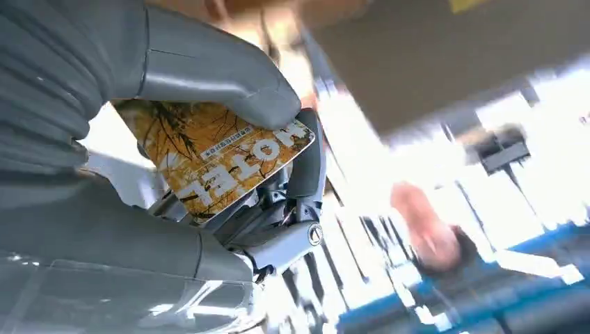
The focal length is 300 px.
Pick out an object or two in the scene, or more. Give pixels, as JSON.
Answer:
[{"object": "yellow card", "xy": [225, 162]}]

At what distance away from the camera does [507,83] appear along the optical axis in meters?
0.230
